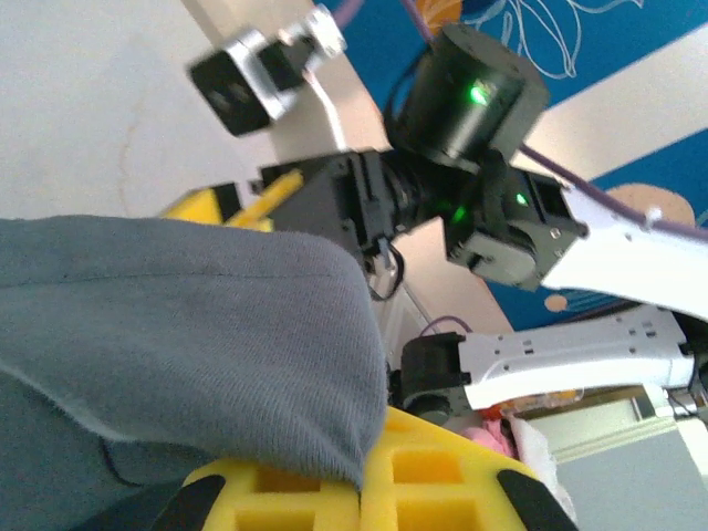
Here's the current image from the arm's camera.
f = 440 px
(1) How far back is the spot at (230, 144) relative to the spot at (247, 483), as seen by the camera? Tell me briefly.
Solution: by 45.4 cm
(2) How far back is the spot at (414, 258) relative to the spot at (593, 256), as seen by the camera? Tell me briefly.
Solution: by 47.0 cm
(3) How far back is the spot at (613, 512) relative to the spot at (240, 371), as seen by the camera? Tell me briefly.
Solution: by 157.5 cm
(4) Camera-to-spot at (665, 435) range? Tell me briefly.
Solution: 162.3 cm, roughly.
